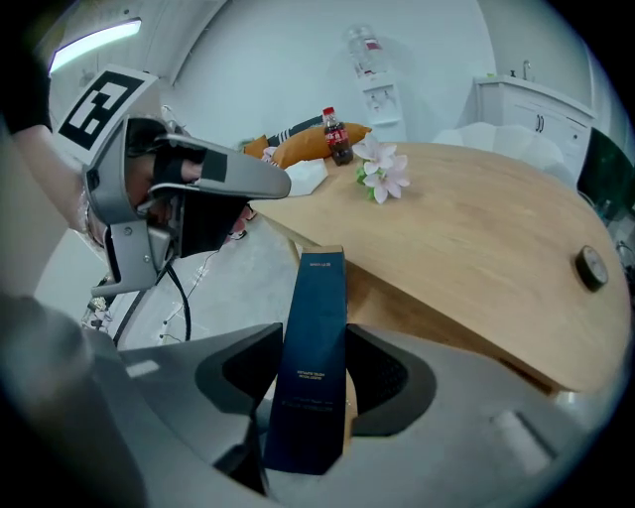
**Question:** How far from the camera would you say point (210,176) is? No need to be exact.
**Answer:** 3 inches

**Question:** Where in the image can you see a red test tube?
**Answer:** no red test tube in this image

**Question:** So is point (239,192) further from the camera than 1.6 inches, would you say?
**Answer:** yes

